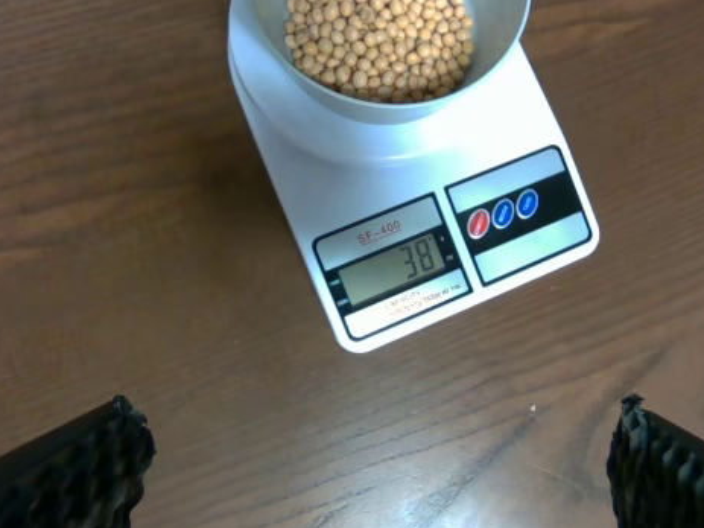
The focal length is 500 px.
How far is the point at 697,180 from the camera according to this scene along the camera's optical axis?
0.28m

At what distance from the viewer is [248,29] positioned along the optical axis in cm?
22.5

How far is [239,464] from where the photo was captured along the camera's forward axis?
0.826 ft

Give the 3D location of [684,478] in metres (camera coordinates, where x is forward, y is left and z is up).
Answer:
(0.073, -0.052, -0.033)

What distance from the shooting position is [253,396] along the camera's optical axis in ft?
0.84

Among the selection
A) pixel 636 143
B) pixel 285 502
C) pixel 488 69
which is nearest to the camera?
pixel 488 69

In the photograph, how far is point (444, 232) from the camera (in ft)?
0.82

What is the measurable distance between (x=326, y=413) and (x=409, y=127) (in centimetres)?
14.9

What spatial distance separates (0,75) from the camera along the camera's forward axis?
0.28m

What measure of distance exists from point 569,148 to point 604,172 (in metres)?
0.03

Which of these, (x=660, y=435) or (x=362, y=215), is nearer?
(x=660, y=435)

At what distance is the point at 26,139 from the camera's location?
0.891 ft

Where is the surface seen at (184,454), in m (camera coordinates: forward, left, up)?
(0.252, 0.083, -0.095)

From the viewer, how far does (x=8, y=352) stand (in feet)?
0.84

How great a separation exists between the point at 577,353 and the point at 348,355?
125mm

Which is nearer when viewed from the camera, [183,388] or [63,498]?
[63,498]

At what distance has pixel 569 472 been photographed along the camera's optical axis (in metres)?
0.26

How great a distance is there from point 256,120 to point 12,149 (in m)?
0.14

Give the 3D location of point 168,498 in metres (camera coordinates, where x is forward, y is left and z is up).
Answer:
(0.249, 0.090, -0.116)

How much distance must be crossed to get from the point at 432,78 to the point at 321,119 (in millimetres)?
56

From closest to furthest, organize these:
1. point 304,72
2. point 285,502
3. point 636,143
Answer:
point 304,72 < point 285,502 < point 636,143

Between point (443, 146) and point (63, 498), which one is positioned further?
point (443, 146)

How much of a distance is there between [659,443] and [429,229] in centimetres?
17.7
